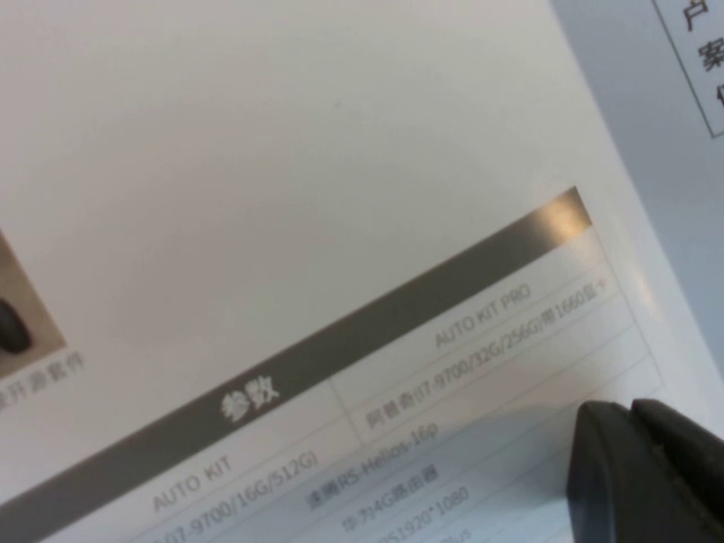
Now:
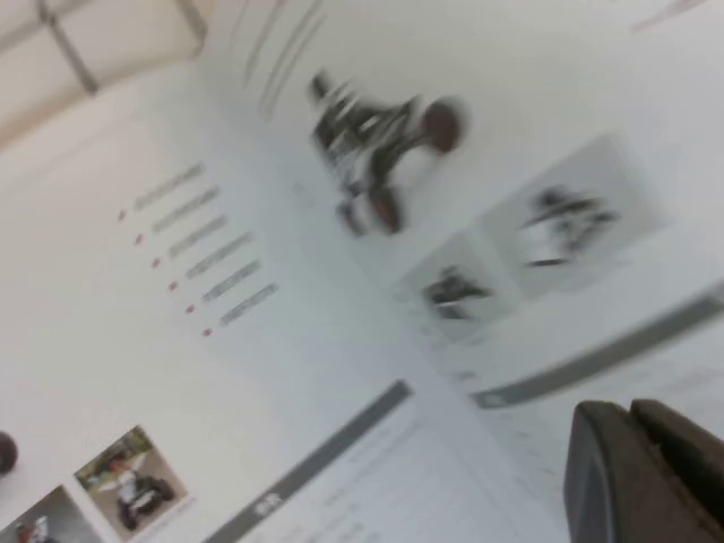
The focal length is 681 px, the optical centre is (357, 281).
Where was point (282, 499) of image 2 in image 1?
[279, 394]
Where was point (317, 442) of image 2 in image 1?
[377, 288]
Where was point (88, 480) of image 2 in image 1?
out of view
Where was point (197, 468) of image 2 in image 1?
[95, 292]
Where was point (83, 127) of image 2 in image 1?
out of view
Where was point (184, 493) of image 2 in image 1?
[59, 343]
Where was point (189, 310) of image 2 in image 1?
out of view
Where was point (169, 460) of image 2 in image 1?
[29, 261]
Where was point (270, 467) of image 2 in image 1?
[267, 321]
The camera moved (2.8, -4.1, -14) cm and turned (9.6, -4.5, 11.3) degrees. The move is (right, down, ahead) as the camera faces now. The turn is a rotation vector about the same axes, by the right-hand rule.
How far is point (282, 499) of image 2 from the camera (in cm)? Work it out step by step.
Same point in image 1: (279, 394)
Lens distortion: small
Corrected for the turn = (279, 394) rotated by (-9.6, 4.5, -11.3) degrees = (366, 523)
Disparity in x = 366 − 282 = 84 px
Pixels from centre = 366 − 357 = 9 px
Depth = (focal length × move right − pixels from centre × move ahead) / disparity = (681 × 2.8 − 9 × (-14)) / 84 = (1906.8 − (-126)) / 84 = 2032.8 / 84 = 24.2 cm
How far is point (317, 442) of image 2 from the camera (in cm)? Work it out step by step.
Same point in image 1: (377, 288)
Lens distortion: small
Corrected for the turn = (377, 288) rotated by (-9.6, 4.5, -11.3) degrees = (444, 394)
Disparity in x = 444 − 317 = 127 px
Pixels from centre = 444 − 357 = 87 px
Depth = (focal length × move right − pixels from centre × move ahead) / disparity = (681 × 2.8 − 87 × (-14)) / 127 = (1906.8 − (-1218)) / 127 = 3124.8 / 127 = 24.6 cm
